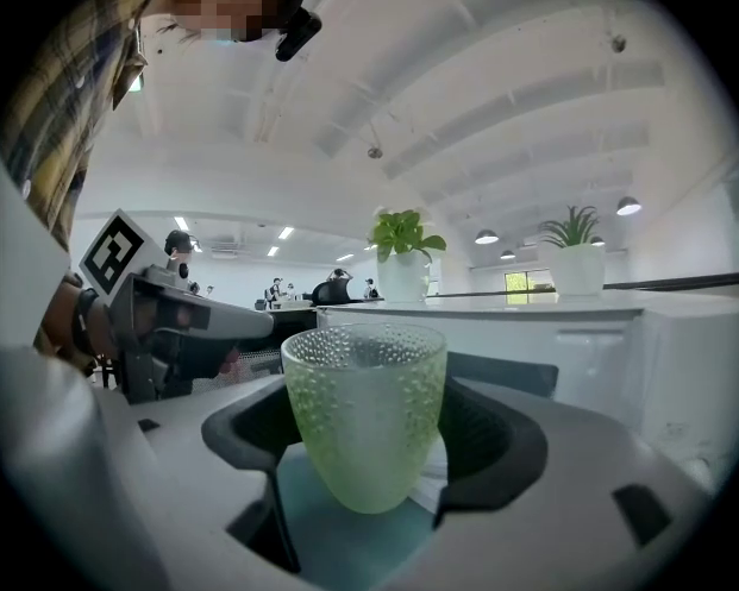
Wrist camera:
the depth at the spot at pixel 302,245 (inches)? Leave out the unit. 205.6
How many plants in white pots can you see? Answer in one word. Two
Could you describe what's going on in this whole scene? A wide, fisheye view shows a gripper around a pale green cup in a bright white room with a high ceiling and hanging lamps. Potted plants stand on a white surface behind it, and a person in a plaid shirt is close by on the left. More people can be seen in the background.
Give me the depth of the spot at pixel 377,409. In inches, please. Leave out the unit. 2.8
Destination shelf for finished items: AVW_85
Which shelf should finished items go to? Finished items should go to shelf AVW_85.
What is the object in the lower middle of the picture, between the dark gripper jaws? It is a translucent pale green cup with a bumpy texture.
